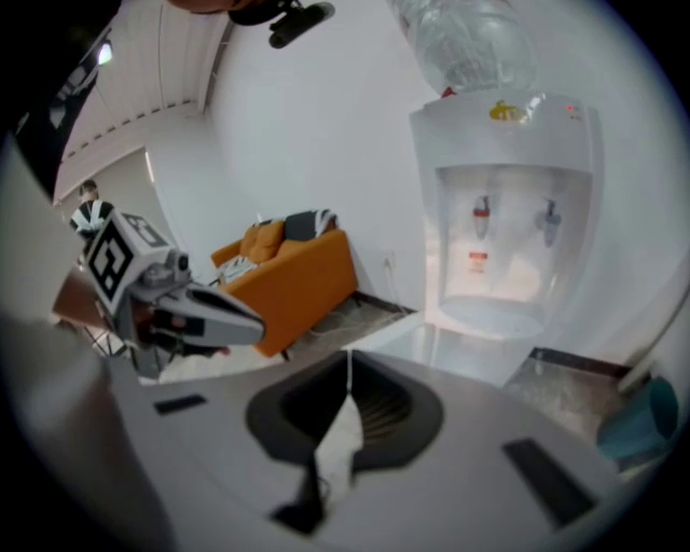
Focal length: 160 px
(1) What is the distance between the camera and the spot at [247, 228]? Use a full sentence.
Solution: The scene depth at the spot at [247, 228] is 2226 millimeters.
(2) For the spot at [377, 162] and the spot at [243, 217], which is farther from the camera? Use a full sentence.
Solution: Comparing the spot at [243, 217] and the spot at [377, 162], the more distant object is the spot at [243, 217].
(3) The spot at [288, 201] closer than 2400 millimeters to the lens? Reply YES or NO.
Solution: YES
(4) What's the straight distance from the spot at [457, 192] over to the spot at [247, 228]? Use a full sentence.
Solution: Between the spot at [457, 192] and the spot at [247, 228], the distance is 2711 millimeters.
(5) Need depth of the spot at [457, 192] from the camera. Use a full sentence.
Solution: The camera is separated from the spot at [457, 192] by 230 millimeters.
